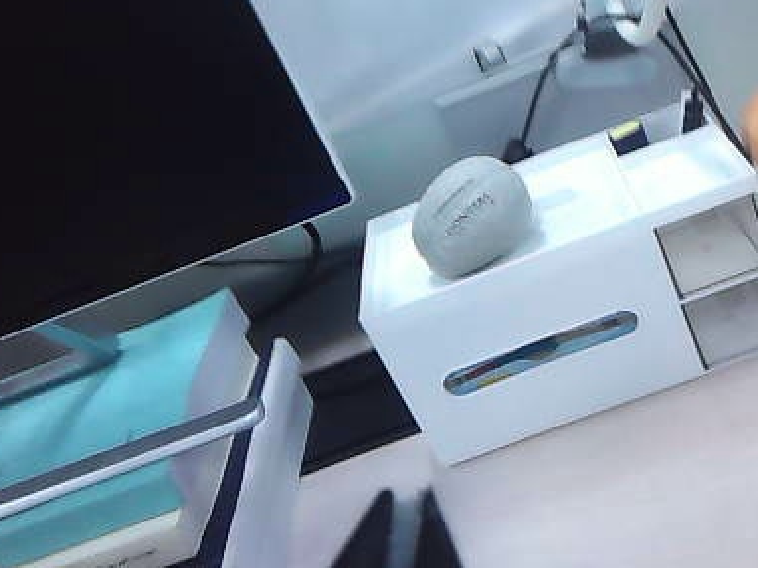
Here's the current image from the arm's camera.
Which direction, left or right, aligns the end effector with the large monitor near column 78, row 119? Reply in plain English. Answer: The large monitor near column 78, row 119 lies to the gripper's left.
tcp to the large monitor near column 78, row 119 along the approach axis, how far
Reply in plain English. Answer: In the pointing direction, the distance still to close between the jaws and the large monitor near column 78, row 119 is 346 mm.
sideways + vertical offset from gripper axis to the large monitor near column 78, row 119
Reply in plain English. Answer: In the gripper's frame, pointing the fingers straight at the large monitor near column 78, row 119 calls for a shift of 213 mm to the left and 149 mm down.
